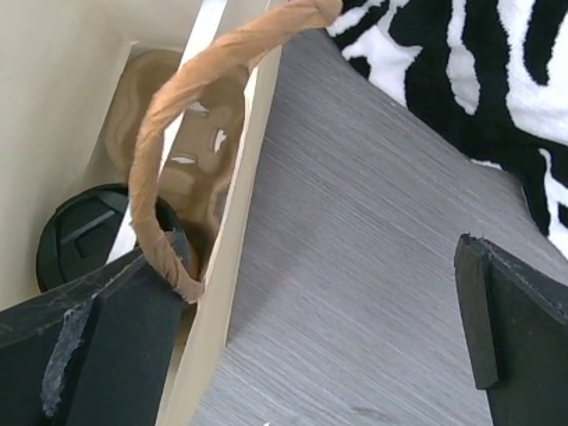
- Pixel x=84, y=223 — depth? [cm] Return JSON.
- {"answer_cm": 33.0}
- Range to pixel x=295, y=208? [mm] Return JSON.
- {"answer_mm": 448}
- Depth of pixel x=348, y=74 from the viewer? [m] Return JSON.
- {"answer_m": 0.460}
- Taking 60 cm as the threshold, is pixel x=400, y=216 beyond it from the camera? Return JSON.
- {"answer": false}
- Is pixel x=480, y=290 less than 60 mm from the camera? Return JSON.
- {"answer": false}
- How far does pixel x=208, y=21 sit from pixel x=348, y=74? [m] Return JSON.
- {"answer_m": 0.264}
